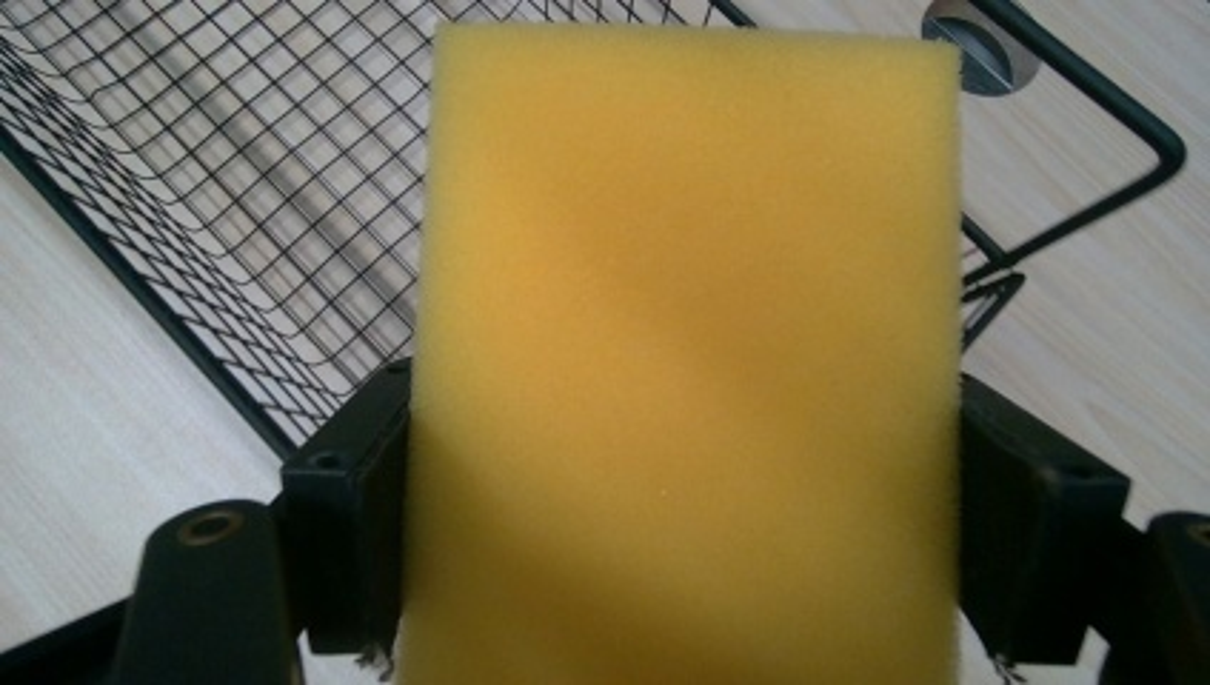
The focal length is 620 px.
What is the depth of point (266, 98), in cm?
22.8
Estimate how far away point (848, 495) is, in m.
0.073
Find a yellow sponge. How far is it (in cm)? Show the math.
Location: (686, 355)
Endpoints: (418, 353), (957, 353)
Size in pixels = 957 − 418 = 539 px
Real size ≈ 6.5 cm
Depth = focal length × real size / size in pixels = 620 × 6.5 / 539 = 7.5 cm
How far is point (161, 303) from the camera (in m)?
0.132
